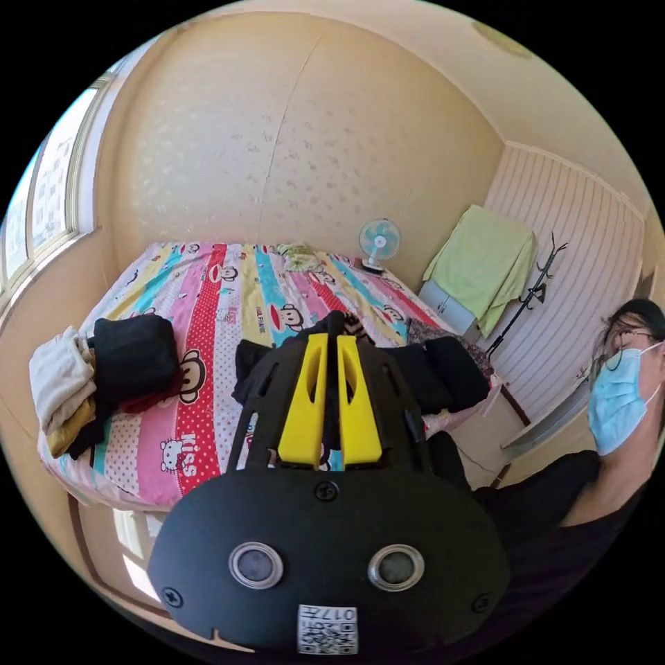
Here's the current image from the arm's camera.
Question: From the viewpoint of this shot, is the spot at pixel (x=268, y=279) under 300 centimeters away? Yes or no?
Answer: Yes.

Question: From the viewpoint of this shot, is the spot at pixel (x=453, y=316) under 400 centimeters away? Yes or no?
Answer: Yes.

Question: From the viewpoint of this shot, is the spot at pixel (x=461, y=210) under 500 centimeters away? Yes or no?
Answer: Yes.

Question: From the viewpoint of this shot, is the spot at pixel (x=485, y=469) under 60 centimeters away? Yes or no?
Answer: No.

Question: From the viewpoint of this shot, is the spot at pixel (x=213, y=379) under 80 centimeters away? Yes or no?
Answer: Yes.

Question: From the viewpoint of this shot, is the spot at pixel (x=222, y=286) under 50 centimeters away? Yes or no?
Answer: No.

